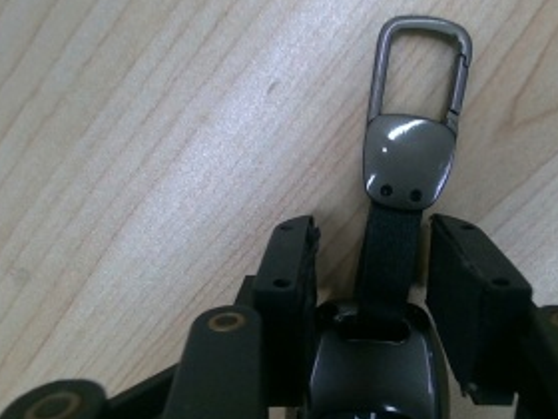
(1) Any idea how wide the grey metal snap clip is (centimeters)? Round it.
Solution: 2 centimetres
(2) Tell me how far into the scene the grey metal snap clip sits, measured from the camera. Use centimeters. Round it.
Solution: 8 centimetres
